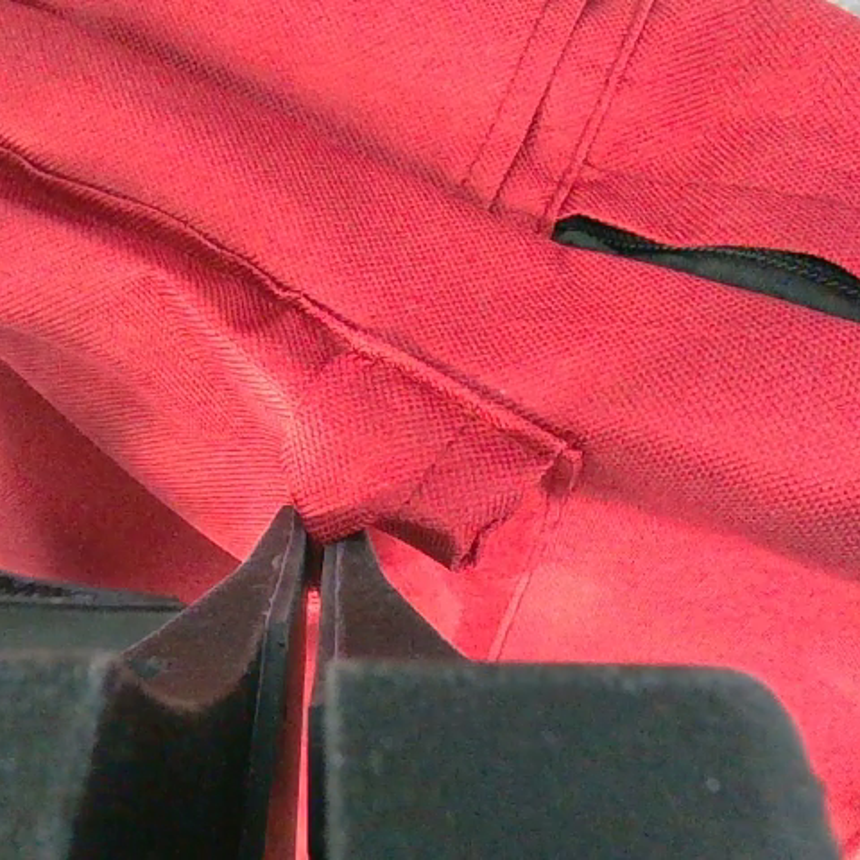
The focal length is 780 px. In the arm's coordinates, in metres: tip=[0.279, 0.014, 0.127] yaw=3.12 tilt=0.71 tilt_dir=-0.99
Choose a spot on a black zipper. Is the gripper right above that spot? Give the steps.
Black zipper: at (787, 276)
Spot straight below the gripper: (468, 407)
Offset right in the image ≈ 0.076 m
Offset up in the image ≈ 0.043 m
Image right, in the arm's axes = (cos(yaw), sin(yaw)) = (cos(3.12), sin(3.12)) = (-1.000, 0.022)
Image up, in the arm's axes = (-sin(yaw), cos(yaw)) = (-0.022, -1.000)
Move = offset right · image right + offset up · image up = 0.076 · (-1.000, 0.022) + 0.043 · (-0.022, -1.000) = (-0.077, -0.041) m
New position = tip + move = (0.279, 0.014) + (-0.077, -0.041) = (0.202, -0.027) m
Length of the move = √((-0.077)² + (-0.041)²) = 0.087 m
Lined up (within 0.02 m)? 0.087 ≥ 0.02, so no
